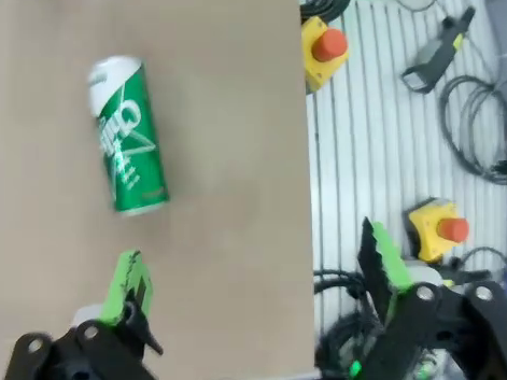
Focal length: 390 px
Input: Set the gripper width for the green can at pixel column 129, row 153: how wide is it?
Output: 50 mm
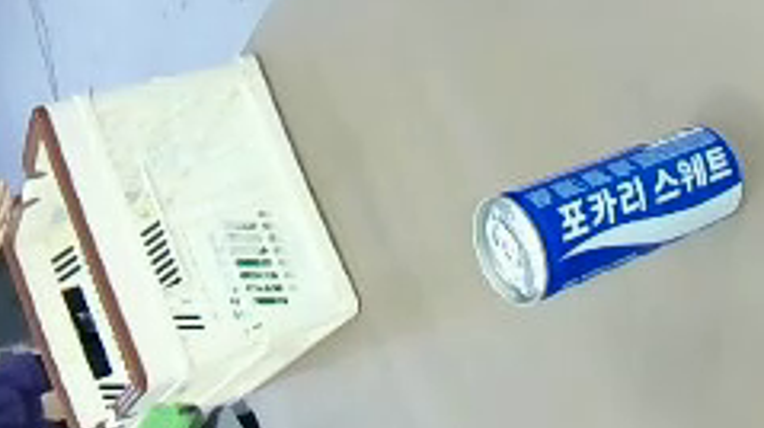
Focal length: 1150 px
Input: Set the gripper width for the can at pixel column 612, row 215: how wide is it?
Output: 47 mm
